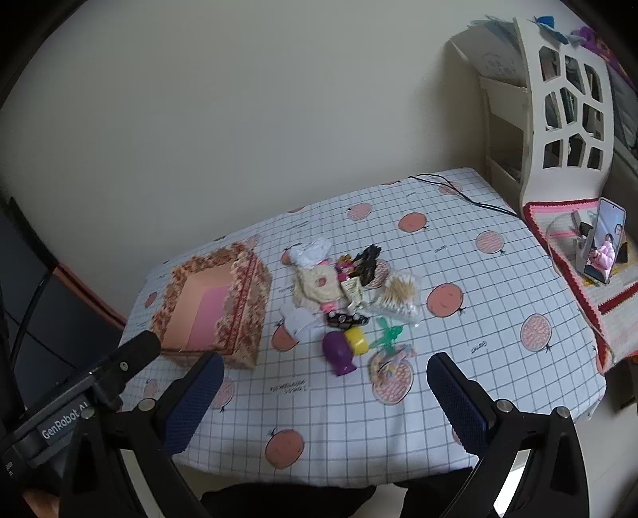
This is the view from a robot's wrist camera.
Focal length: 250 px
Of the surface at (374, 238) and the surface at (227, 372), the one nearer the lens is the surface at (227, 372).
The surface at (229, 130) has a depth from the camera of 55.2 centimeters.
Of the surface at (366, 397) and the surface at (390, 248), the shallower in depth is the surface at (366, 397).
